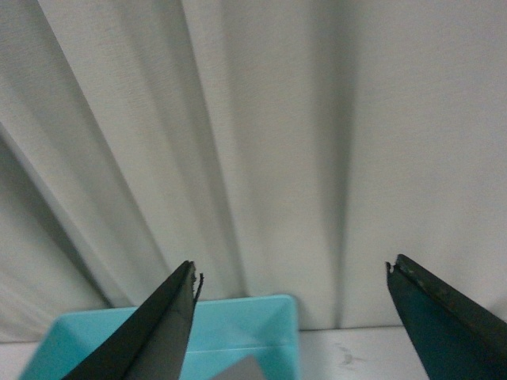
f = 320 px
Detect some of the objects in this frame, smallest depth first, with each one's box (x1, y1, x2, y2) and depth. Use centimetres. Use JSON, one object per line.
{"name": "white curtain", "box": [0, 0, 507, 341], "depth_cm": 26.0}
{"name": "teal plastic bin", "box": [21, 295, 300, 380], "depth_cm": 41.6}

